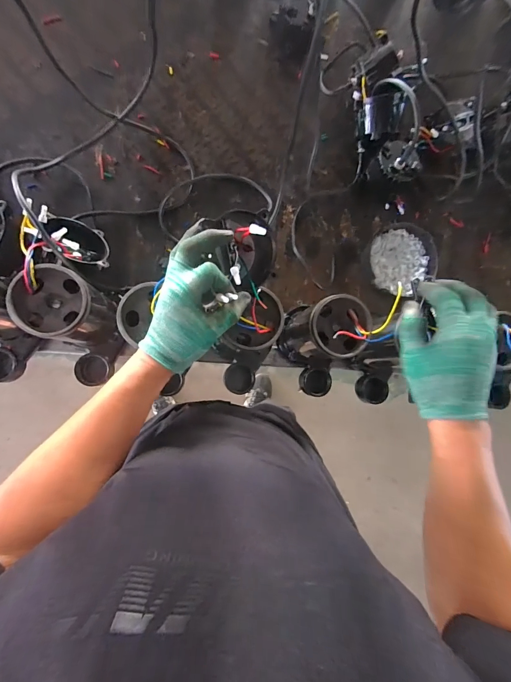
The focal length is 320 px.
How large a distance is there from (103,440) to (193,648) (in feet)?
0.696

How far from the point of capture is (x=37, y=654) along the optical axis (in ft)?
0.541

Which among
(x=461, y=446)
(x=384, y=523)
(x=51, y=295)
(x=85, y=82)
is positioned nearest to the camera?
(x=461, y=446)

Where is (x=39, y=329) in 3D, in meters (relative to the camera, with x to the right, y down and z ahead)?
(-0.273, -0.014, 0.407)

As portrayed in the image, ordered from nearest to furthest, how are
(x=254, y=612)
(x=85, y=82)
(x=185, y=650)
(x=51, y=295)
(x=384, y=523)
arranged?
(x=185, y=650), (x=254, y=612), (x=51, y=295), (x=85, y=82), (x=384, y=523)

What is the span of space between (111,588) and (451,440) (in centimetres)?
32.2

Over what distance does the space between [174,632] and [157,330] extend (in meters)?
0.251

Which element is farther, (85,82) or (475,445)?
(85,82)

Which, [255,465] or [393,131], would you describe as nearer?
[255,465]

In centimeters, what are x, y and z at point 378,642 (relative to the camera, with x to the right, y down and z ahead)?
(7.0, 17.1, 18.3)

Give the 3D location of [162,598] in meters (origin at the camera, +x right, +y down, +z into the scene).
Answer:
(-0.055, 0.152, 0.190)

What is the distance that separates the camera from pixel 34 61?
0.567 meters

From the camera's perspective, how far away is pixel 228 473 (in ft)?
1.042

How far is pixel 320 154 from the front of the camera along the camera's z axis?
25.87 inches

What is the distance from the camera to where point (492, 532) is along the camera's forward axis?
32.1 cm

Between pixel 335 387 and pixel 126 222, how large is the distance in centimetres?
120.9

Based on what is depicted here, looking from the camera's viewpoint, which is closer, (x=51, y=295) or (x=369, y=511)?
(x=51, y=295)

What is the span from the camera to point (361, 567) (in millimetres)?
222

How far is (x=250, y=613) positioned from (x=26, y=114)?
0.761 metres

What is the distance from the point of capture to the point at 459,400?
12.71 inches

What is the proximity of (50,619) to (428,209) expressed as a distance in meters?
0.814

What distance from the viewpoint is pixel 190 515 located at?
258 millimetres

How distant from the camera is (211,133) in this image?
2.007 feet
